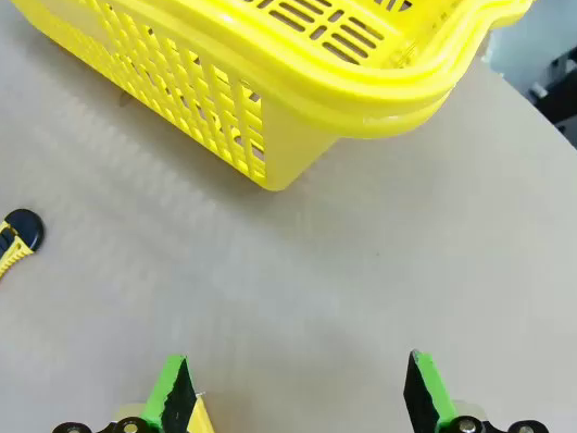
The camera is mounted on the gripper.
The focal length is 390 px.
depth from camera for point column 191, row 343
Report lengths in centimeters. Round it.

24 cm.

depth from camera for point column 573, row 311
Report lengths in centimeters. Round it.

27 cm.

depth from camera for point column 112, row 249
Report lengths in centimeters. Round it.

24 cm.

